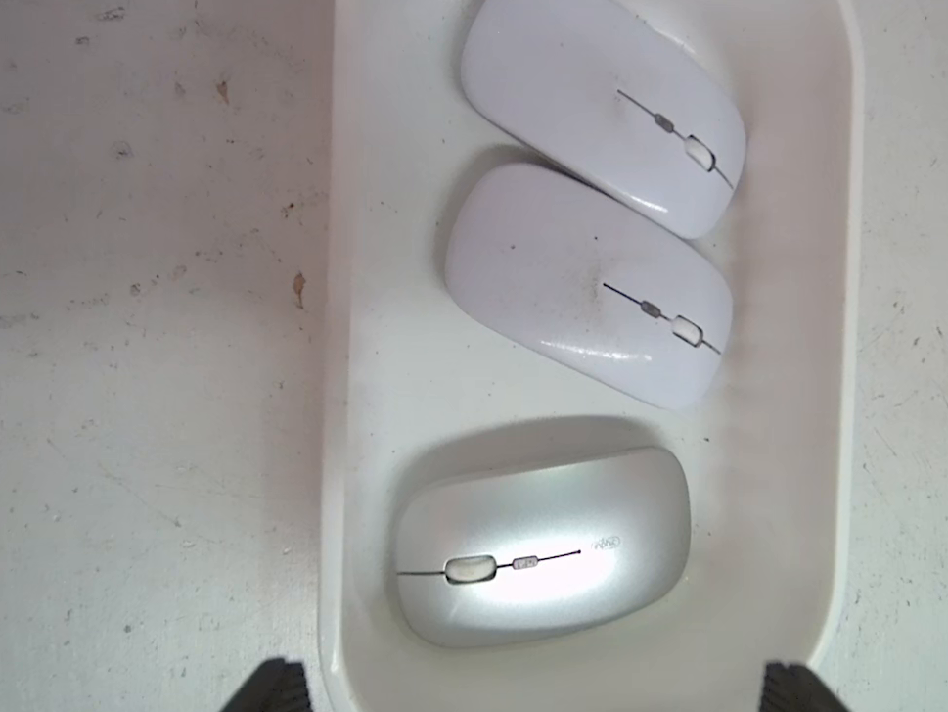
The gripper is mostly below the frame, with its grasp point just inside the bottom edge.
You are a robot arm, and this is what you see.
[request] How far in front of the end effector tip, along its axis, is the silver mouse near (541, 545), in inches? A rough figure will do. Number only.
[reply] 4
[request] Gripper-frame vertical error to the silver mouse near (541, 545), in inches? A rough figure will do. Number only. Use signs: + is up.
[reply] -3
